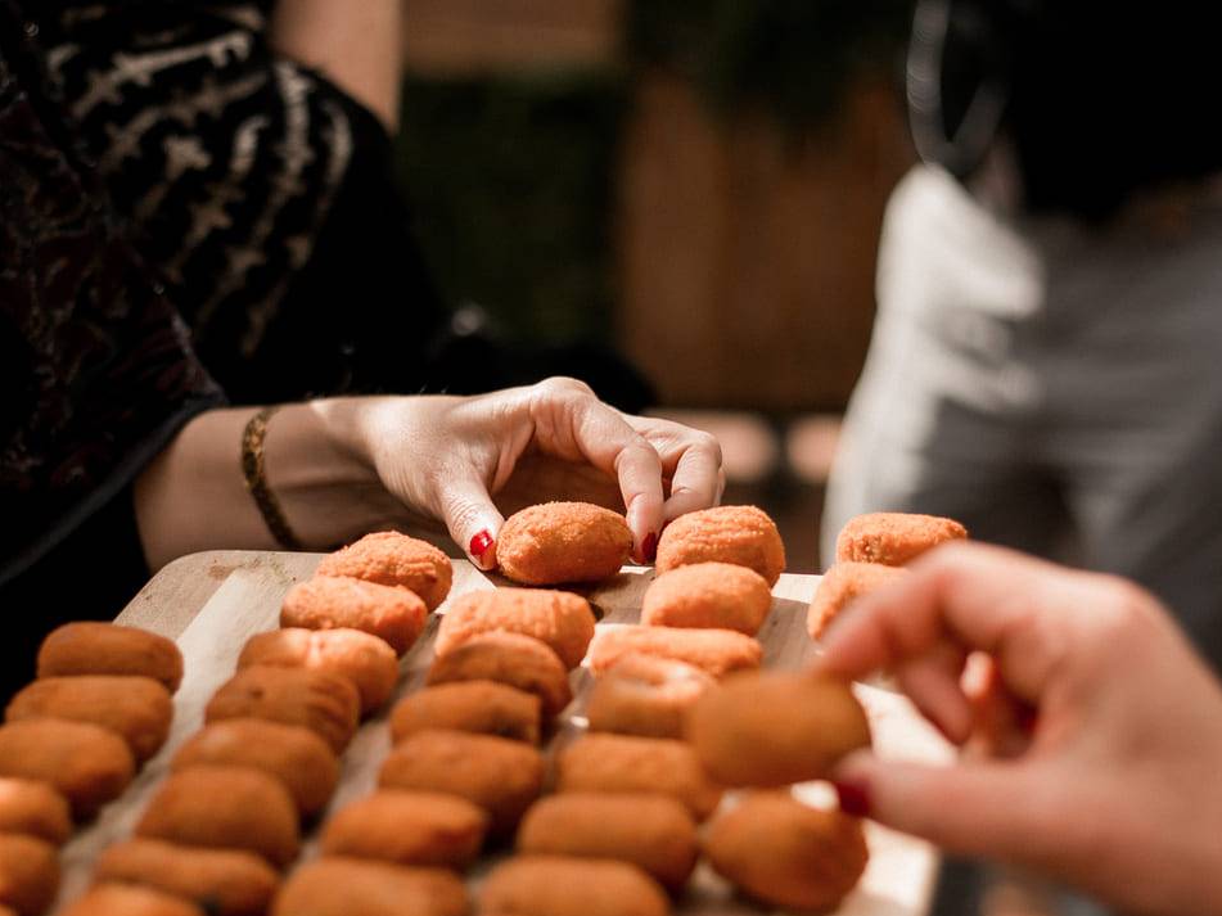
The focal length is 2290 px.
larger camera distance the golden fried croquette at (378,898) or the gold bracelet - The gold bracelet.
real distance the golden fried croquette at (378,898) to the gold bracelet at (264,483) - 314 millimeters.
